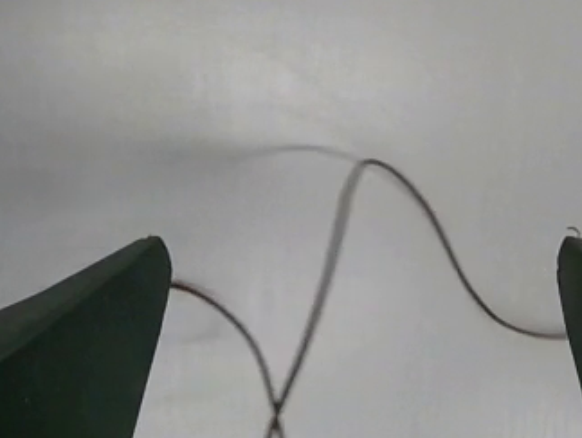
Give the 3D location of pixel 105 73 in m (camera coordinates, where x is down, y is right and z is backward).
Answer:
(-0.043, -0.056, -0.210)

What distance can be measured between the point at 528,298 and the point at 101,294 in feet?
0.693

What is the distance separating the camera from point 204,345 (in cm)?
24.0

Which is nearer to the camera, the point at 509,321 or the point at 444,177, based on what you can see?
the point at 444,177

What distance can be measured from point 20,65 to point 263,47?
71 millimetres

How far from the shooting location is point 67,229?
0.217m

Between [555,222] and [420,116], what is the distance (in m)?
0.080

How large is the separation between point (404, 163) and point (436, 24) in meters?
0.051

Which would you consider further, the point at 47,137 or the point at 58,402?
the point at 47,137

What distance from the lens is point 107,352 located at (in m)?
0.120

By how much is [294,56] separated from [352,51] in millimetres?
21

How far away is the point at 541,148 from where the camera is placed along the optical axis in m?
0.271

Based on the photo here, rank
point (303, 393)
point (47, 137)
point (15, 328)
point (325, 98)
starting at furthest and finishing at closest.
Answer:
point (303, 393) → point (325, 98) → point (47, 137) → point (15, 328)

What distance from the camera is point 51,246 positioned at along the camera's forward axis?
216 mm

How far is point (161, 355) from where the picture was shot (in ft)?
0.773

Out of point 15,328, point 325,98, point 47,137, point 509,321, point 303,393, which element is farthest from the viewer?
point 509,321

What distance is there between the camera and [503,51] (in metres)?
0.255

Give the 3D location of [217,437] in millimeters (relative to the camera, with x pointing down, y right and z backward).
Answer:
(75, -26, -250)

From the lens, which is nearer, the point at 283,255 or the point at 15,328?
the point at 15,328

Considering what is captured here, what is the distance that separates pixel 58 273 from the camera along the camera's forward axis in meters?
0.219

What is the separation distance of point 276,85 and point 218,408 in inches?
4.38

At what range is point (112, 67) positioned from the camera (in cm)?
21.1

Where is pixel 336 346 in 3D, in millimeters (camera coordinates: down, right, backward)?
(47, 15, -258)
